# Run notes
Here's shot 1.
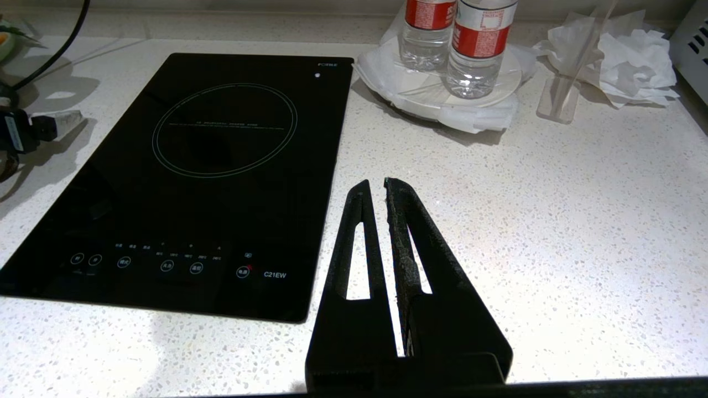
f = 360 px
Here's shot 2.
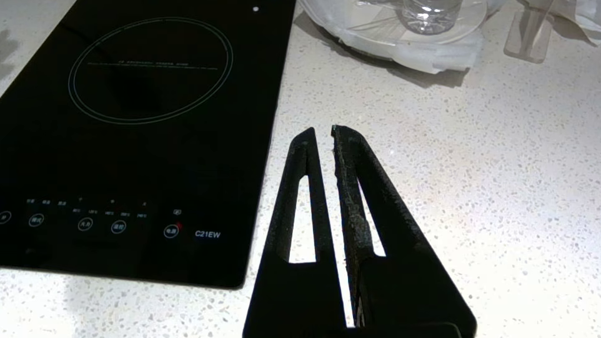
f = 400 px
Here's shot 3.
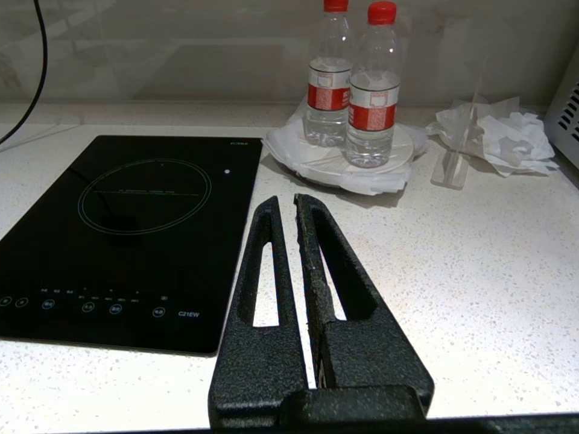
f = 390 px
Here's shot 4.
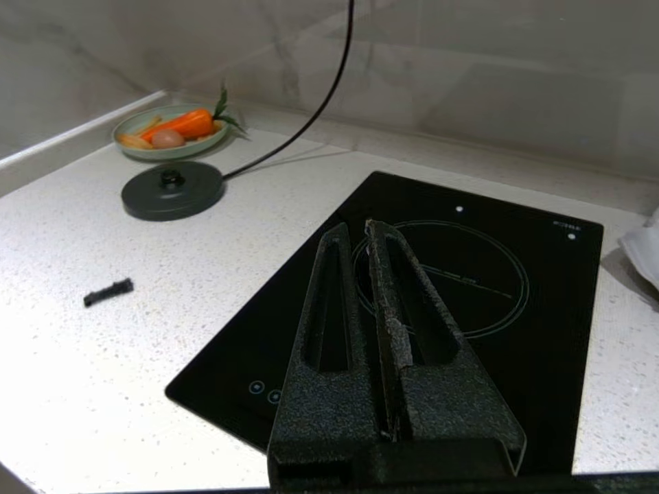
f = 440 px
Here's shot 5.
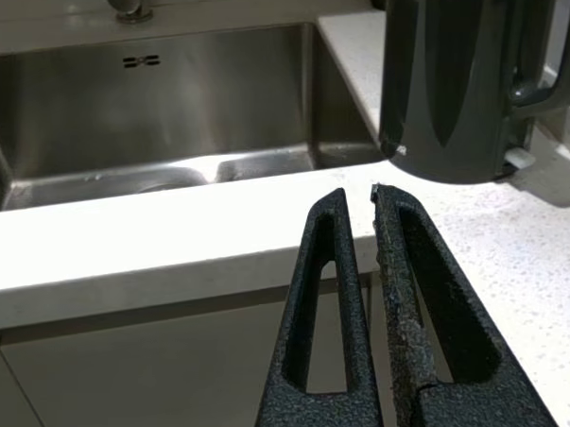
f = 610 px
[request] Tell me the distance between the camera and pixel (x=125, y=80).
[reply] From where the picture was taken, pixel (x=125, y=80) is about 0.878 m away.
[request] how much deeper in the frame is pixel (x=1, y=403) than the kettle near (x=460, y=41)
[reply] The depth gap between the kettle near (x=460, y=41) and the farther pixel (x=1, y=403) is 0.107 m.
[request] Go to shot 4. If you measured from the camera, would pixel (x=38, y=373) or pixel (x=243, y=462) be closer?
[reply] Of pixel (x=38, y=373) and pixel (x=243, y=462), the one in front from the camera's view is pixel (x=243, y=462).
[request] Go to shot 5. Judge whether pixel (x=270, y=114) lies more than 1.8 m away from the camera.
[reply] no
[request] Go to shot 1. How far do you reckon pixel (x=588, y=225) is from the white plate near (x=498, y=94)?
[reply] In the real scene, pixel (x=588, y=225) and the white plate near (x=498, y=94) are separated by 0.195 m, point to point.
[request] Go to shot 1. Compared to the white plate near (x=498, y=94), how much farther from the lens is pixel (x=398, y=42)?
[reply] Relative to the white plate near (x=498, y=94), pixel (x=398, y=42) is further back by 0.072 m.
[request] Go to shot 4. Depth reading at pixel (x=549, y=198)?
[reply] Pixel (x=549, y=198) is at a depth of 0.584 m.
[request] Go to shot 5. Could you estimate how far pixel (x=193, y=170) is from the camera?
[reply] The distance between the lens and pixel (x=193, y=170) is 0.950 m.
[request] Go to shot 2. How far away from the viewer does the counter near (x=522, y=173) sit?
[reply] Along the camera's viewing axis, the counter near (x=522, y=173) is 0.379 m out.
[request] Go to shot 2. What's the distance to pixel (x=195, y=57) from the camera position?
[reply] The photo places pixel (x=195, y=57) at a depth of 0.475 m.
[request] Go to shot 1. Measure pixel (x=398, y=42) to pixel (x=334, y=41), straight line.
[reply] Pixel (x=398, y=42) and pixel (x=334, y=41) are 0.125 m apart.
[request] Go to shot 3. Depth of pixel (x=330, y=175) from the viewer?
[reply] Pixel (x=330, y=175) has a depth from the camera of 0.544 m.
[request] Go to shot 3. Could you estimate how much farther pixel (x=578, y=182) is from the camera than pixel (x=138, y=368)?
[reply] The extra depth of pixel (x=578, y=182) over pixel (x=138, y=368) is 0.260 m.
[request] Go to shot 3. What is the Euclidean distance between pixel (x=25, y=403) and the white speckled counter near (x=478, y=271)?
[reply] In the real scene, pixel (x=25, y=403) and the white speckled counter near (x=478, y=271) are separated by 0.475 m, point to point.
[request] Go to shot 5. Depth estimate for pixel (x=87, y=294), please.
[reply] The range from the camera to pixel (x=87, y=294) is 0.463 m.
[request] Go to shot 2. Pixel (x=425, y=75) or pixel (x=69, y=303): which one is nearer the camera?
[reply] Looking at pixel (x=425, y=75) and pixel (x=69, y=303), what sits nearer the lens is pixel (x=69, y=303).
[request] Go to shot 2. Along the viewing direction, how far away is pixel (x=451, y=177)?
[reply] Pixel (x=451, y=177) lies at roughly 0.377 m from the camera.
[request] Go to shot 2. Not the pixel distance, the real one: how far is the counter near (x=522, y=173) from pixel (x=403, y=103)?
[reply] The real-world distance between the counter near (x=522, y=173) and pixel (x=403, y=103) is approximately 0.134 m.
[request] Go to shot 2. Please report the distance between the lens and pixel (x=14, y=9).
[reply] Pixel (x=14, y=9) is at a depth of 0.549 m.
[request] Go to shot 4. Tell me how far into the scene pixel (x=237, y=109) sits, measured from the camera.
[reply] Pixel (x=237, y=109) is at a depth of 0.795 m.
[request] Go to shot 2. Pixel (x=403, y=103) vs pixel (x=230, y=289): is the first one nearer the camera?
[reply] no
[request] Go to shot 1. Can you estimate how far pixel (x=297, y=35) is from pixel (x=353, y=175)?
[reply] The distance of pixel (x=353, y=175) from pixel (x=297, y=35) is about 0.323 m.
